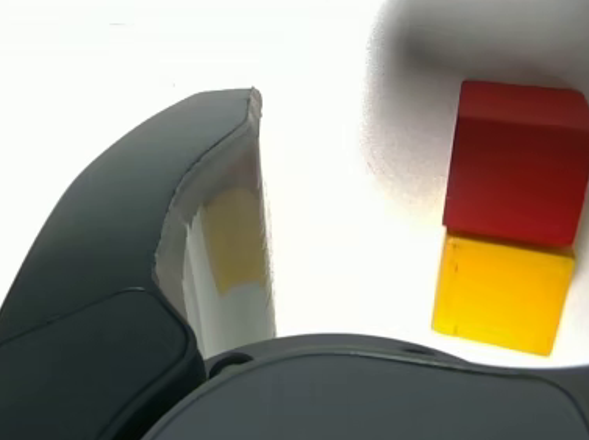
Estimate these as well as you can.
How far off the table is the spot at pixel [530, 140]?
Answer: 39 millimeters
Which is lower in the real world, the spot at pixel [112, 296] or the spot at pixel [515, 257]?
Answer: the spot at pixel [515, 257]
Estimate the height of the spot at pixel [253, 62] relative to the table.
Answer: 0 millimeters
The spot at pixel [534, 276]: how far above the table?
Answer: 40 millimeters
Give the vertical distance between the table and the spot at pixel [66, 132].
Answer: 0 millimeters
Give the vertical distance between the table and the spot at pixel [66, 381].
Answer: 185 millimeters
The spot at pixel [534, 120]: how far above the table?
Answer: 36 millimeters
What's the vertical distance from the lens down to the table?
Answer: 225 millimeters
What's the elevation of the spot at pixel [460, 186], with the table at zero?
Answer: 40 millimeters
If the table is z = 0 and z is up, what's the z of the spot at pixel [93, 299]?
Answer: 175 millimeters
